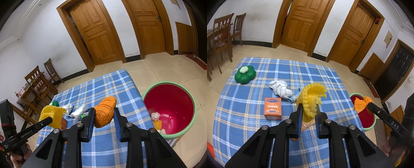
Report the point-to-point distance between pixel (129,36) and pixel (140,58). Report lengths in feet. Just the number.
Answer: 1.8
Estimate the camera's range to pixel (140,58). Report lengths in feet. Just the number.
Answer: 5.2
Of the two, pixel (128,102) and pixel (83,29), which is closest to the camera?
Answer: pixel (128,102)
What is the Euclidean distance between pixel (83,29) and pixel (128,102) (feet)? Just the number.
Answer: 6.8
